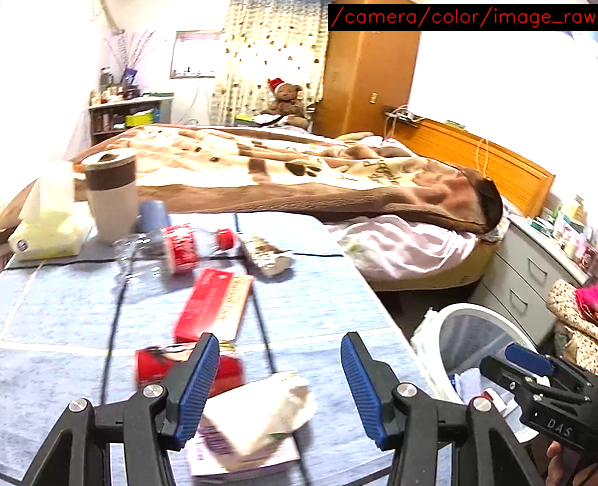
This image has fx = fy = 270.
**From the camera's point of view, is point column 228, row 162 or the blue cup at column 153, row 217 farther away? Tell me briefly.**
That would be point column 228, row 162.

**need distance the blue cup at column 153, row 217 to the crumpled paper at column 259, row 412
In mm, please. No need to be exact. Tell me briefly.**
~355 mm

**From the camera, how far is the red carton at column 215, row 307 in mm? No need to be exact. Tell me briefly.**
Roughly 263 mm from the viewpoint.

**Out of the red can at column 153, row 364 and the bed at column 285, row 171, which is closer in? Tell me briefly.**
I'd say the red can.

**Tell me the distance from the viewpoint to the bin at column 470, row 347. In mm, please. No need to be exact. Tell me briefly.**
Close to 379 mm.

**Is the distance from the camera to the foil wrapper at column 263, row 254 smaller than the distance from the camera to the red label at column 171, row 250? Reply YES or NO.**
NO

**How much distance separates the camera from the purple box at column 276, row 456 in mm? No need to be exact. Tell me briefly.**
The depth is 132 mm.

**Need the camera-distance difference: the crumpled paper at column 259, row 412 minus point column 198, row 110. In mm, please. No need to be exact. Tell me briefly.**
I'd say -2160 mm.

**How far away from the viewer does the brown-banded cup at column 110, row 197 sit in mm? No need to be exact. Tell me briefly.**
It's roughly 308 mm from the lens.

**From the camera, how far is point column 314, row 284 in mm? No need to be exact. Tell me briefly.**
351 mm from the camera.

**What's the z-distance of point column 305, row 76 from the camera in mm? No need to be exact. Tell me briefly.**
2313 mm, roughly.

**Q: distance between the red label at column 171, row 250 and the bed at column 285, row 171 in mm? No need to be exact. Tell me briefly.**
~702 mm

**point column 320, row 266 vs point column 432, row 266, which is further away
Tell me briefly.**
Point column 432, row 266, by depth.

